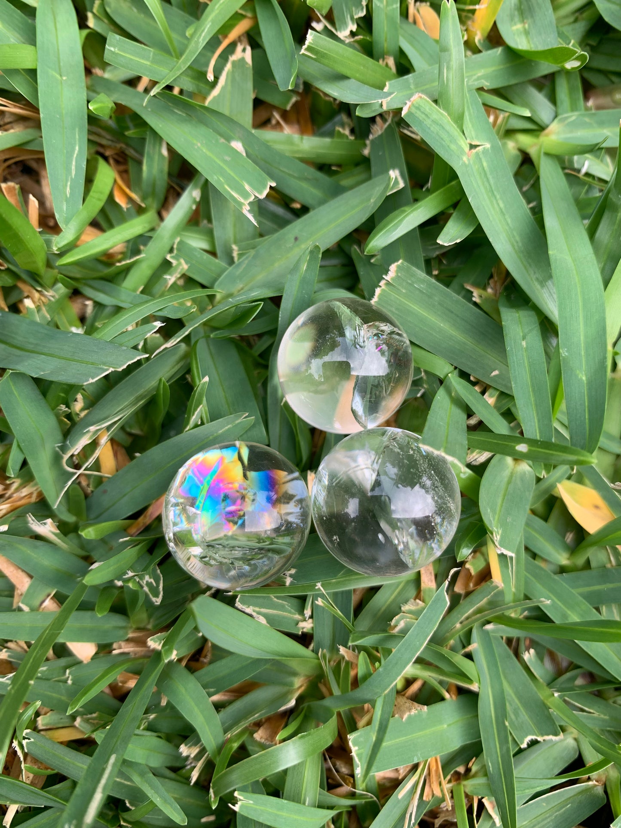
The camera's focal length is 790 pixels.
- farther one between the clear quartz sphere @ column 386, row 502 and pixel column 228, row 153: pixel column 228, row 153
- lens-to-transparent glass ball @ column 237, row 515 distance (meters): 0.12
- the green grass blade @ column 575, row 310 depth from viewpoint (meters): 0.12
- the clear quartz sphere @ column 386, row 502 / pixel column 538, row 57 distance (meters): 0.08
- range the transparent glass ball @ column 237, row 515 to the green grass blade @ column 575, row 310 (meters): 0.06
